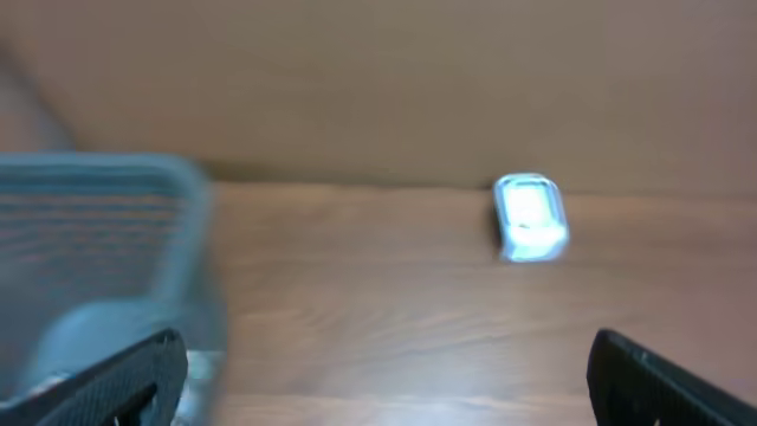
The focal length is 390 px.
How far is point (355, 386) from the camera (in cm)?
51.5
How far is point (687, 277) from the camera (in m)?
0.65
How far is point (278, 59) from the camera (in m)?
0.54
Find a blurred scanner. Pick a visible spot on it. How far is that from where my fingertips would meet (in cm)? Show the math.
Where the fingertips would meet: at (376, 350), depth: about 9.5 cm
Blurred scanner: at (529, 215), depth: about 61.9 cm
Ahead = object depth - fingertip depth = 61.9 - 9.5 = 52.4 cm
Right of the fingertips: about 24.2 cm
Down from the fingertips: about -3.1 cm
Total distance = sqrt(ahead^2 + right^2 + down^2) = sqrt(52.4^2 + 24.2^2 + (-3.1)^2) = 57.8 cm
